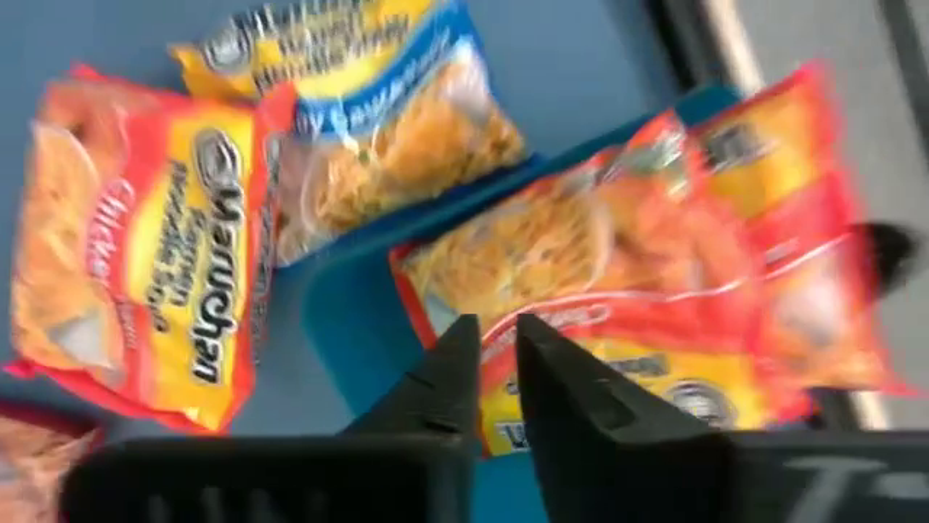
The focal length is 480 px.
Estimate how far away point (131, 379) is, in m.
0.19
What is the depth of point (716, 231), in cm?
15.6
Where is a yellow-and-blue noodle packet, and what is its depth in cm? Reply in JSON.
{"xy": [408, 131], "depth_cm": 19.2}
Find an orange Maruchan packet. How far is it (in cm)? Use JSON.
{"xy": [142, 262], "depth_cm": 18.2}
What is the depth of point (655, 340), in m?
0.16
